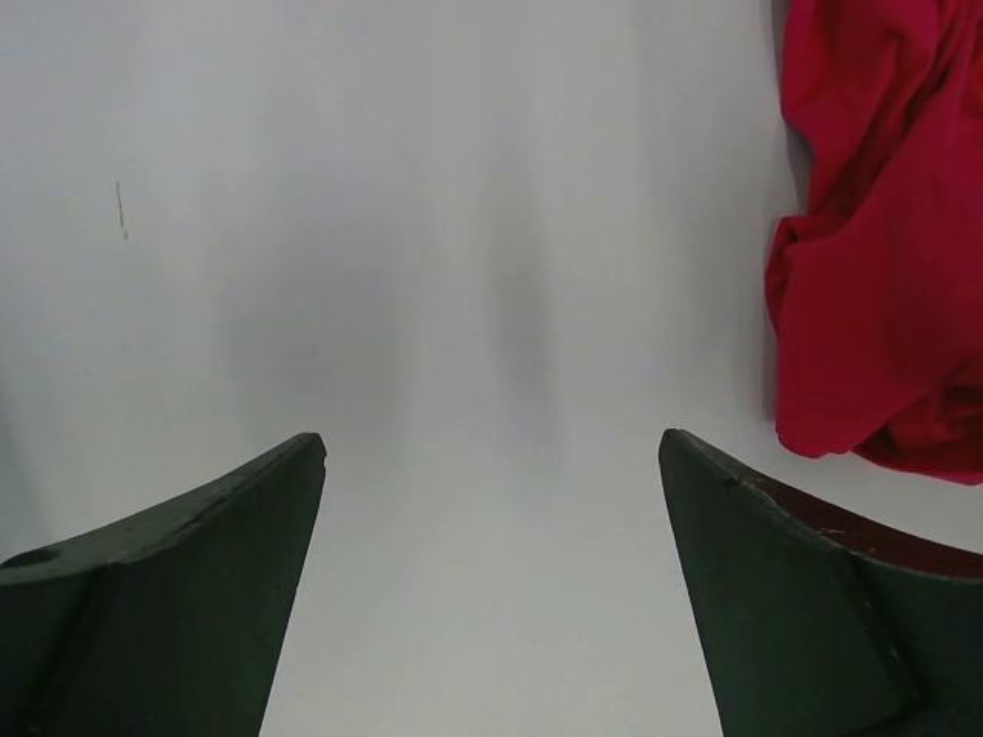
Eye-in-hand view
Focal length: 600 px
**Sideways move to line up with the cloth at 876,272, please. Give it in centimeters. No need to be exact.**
19 cm right

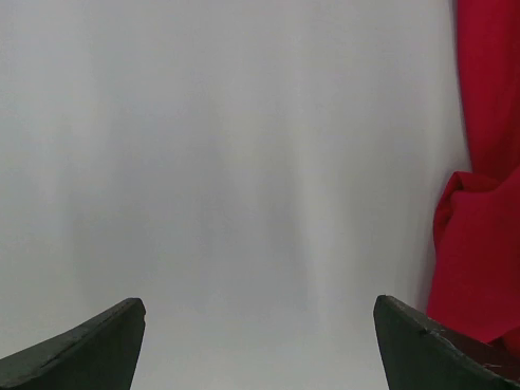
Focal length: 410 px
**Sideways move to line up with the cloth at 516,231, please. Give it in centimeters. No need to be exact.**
17 cm right

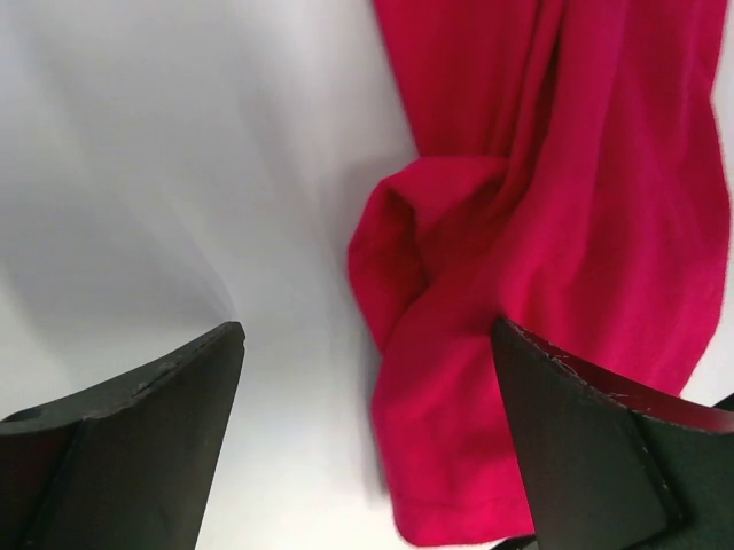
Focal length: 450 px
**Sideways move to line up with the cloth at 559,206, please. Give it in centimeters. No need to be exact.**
6 cm right

